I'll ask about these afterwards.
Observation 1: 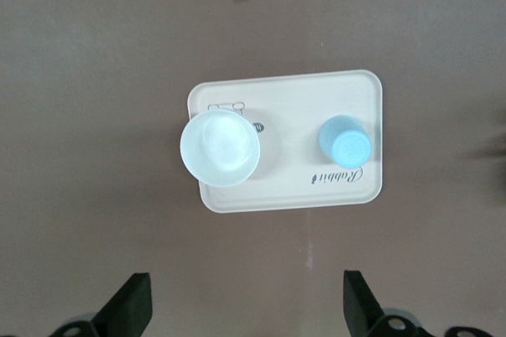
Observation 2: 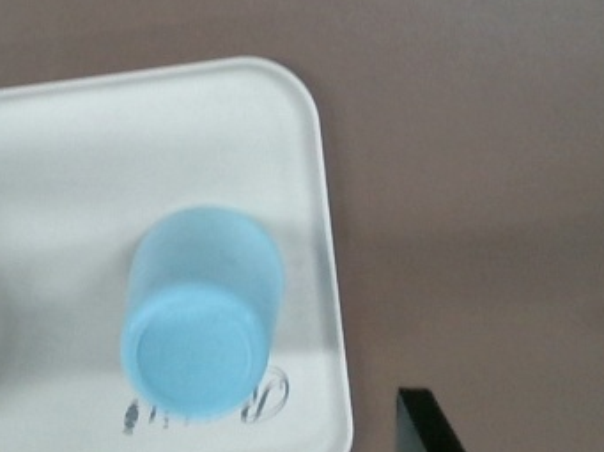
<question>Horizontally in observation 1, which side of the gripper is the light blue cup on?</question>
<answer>Right.</answer>
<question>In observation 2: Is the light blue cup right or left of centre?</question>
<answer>Left.</answer>
